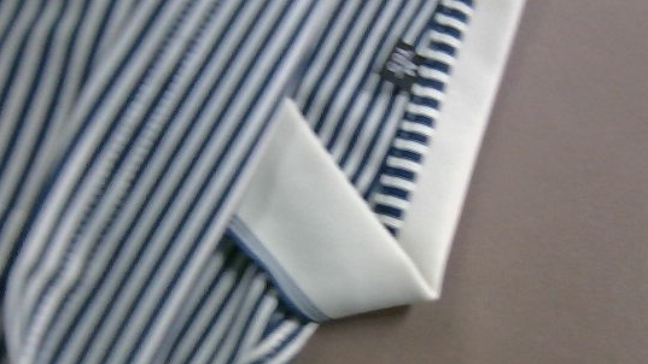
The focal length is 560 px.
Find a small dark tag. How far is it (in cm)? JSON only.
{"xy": [401, 66], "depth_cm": 19.0}
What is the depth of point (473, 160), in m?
0.197
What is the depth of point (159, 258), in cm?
16.1
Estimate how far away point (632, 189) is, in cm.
22.6
